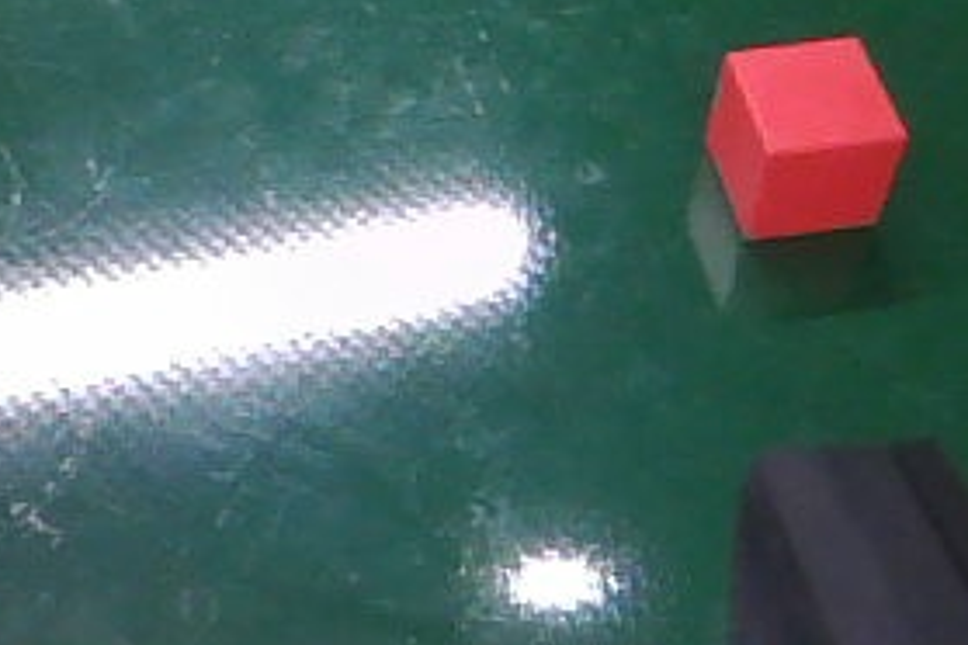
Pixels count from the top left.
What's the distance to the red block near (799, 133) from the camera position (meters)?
Somewhere near 0.414 meters.

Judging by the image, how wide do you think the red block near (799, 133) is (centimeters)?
Probably around 5.0 centimeters.

